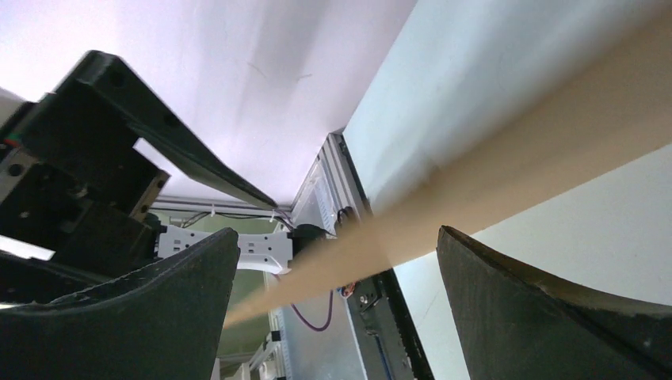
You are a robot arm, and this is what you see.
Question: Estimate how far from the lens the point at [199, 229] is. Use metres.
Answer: 0.902 metres

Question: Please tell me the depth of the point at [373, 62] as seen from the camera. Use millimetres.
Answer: 691 millimetres

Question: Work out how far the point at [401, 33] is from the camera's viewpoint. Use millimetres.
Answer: 605 millimetres

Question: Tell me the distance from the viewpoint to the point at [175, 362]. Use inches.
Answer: 3.6 inches

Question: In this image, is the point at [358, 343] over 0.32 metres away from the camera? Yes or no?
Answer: yes

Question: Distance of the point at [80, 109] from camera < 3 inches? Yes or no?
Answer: no

